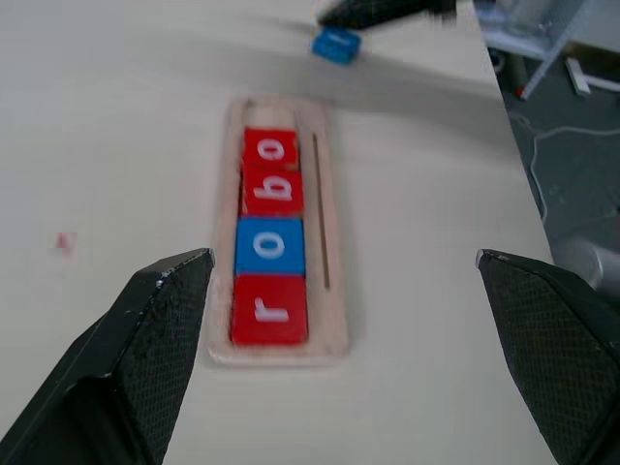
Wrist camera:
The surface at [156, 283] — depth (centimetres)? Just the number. 7.2
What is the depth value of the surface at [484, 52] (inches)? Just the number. 12.8
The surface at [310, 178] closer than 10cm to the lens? No.
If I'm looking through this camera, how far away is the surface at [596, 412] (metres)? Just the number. 0.061
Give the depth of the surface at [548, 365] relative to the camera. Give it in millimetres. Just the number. 73
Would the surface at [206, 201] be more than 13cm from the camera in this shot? Yes.
